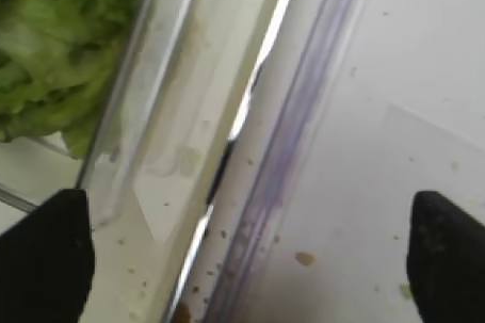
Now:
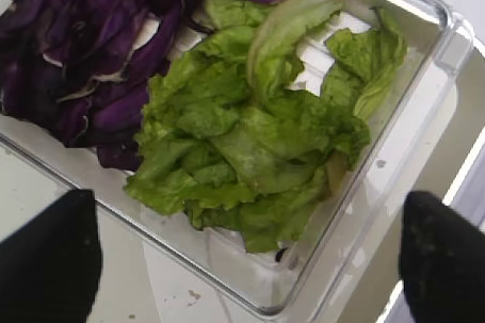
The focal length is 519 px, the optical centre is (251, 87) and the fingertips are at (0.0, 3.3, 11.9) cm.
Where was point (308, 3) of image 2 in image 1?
out of view
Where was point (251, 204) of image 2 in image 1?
[48, 102]
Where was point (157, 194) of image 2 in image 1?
out of view
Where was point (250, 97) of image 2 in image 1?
out of view
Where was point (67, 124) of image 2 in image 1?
out of view
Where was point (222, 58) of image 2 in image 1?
out of view
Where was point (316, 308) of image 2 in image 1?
[113, 196]
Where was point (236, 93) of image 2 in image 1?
out of view
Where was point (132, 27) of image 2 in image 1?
out of view
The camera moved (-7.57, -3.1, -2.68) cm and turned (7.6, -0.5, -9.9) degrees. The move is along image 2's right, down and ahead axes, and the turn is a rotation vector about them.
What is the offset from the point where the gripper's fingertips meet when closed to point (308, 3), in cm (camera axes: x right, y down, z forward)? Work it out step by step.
In image 1: out of view, so can't triangulate
Estimated depth ~ 22.9 cm
Right of the camera = (x - centre x) * depth / focal length = (308 - 251) * 22.9 / 519 = 2.5 cm
Down from the camera = (y - centre y) * depth / focal length = (3 - 87) * 22.9 / 519 = -3.7 cm
Offset = (right, down, depth) - fingertips = (2.5, -3.7, 22.9) - (0.0, 3.3, 11.9) = (2.5, -7.0, 11.0) cm
Would closing now pinch that exact spot? no
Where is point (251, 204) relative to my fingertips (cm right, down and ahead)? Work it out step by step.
In image 1: (48, 102)
Lens distortion: small
With the camera's turn undone = (48, 102) rotated by (-7.6, 0.5, 9.9) degrees = (46, 136)
Parallax in x = 46 - 251 = -205 px
Pixels from centre = 46 - 251 = -205 px
Depth = (focal length * move right - pixels from centre * move ahead) / parallax = (519 * (-7.57) - (-205) * (-2.68)) / (-205) = (-3928.83 - 549.4) / (-205) = -4478.23 / (-205) = 21.8 cm
Right of the camera = (x - centre x) * depth / focal length = (251 - 251) * 21.8 / 519 = 0.0 cm
Down from the camera = (y - centre y) * depth / focal length = (204 - 87) * 21.8 / 519 = 4.9 cm
Offset = (right, down, depth) - fingertips = (0.0, 4.9, 21.8) - (0.0, 3.3, 11.9) = (0.0, 1.6, 9.9) cm
Would closing now pinch that exact spot? no
